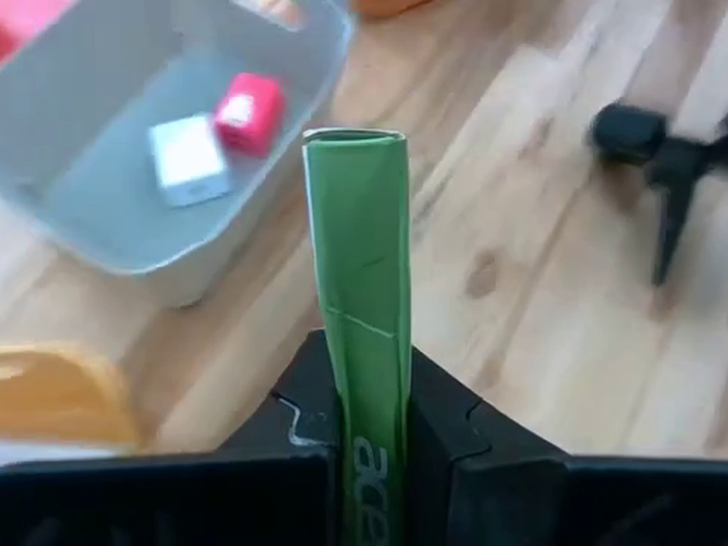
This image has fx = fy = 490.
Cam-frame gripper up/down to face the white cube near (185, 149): up
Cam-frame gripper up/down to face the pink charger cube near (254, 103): up
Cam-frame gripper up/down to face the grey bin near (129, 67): up
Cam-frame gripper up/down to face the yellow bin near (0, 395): down
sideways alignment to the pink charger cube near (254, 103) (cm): 5.8 to the left
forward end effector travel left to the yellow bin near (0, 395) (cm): 9.9
